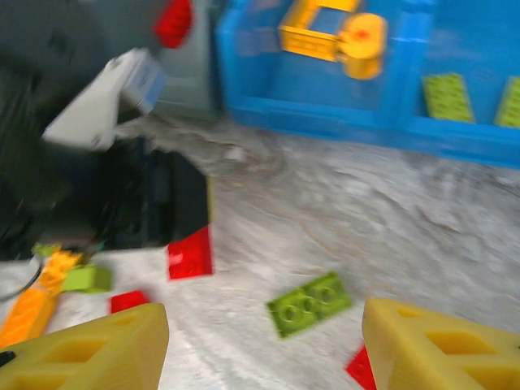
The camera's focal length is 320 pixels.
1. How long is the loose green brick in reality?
62 millimetres
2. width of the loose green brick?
30 millimetres
